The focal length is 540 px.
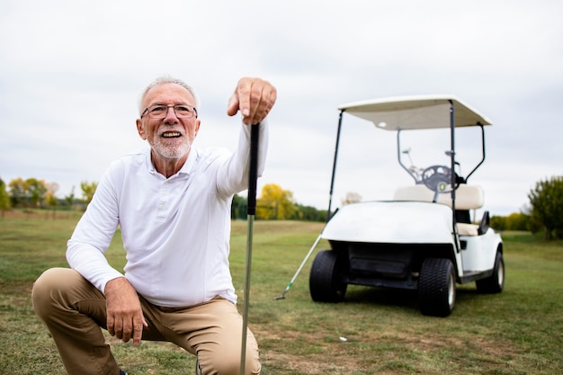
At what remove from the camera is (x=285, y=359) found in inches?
137

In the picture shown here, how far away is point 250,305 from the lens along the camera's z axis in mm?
5270

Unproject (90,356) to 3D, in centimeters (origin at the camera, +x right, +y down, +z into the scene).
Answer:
(-84, 74, 236)

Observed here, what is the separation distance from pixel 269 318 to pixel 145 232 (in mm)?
2647

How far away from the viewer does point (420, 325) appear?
4703 millimetres

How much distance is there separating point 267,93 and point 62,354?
4.88 feet

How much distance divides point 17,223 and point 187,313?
61.1ft

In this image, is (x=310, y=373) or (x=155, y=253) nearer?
(x=155, y=253)

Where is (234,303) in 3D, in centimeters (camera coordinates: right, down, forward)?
(-21, 53, 244)

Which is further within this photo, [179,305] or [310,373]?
[310,373]

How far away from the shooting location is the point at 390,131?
25.1 ft

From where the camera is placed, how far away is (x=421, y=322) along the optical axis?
487cm

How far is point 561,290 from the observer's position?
725 cm

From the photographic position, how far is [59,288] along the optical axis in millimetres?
2223

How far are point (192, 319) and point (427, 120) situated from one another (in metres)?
5.48

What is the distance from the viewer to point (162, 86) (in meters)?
2.39

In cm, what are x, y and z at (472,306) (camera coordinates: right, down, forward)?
(212, 132, 597)

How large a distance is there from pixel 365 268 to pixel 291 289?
1.44m

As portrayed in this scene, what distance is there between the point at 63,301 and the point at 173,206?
593 millimetres

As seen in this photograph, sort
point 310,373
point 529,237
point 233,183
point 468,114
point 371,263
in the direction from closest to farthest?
point 233,183
point 310,373
point 371,263
point 468,114
point 529,237

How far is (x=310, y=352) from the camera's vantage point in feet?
12.1

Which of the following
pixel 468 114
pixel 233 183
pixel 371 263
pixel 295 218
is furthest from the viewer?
pixel 295 218

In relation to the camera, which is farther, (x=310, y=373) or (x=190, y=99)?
(x=310, y=373)
